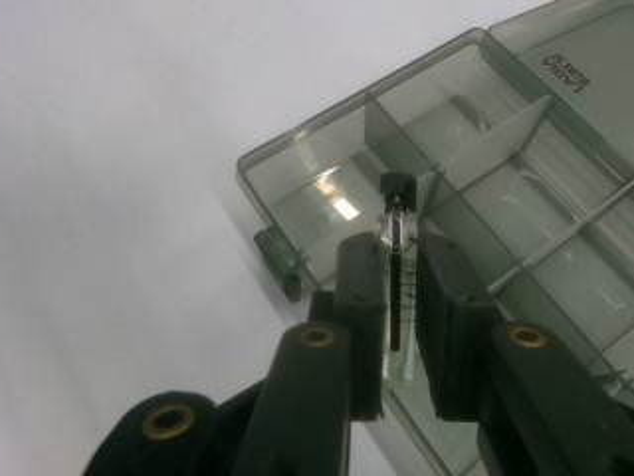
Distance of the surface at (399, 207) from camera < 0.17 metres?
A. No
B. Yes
B
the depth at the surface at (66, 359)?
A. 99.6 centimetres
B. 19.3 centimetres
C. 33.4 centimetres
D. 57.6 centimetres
B
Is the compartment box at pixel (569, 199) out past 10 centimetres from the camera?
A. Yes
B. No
A
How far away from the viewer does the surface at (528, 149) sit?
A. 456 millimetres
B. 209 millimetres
B
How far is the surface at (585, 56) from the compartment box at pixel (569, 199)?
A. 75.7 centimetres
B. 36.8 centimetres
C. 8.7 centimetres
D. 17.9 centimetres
C
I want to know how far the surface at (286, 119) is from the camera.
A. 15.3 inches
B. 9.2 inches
B
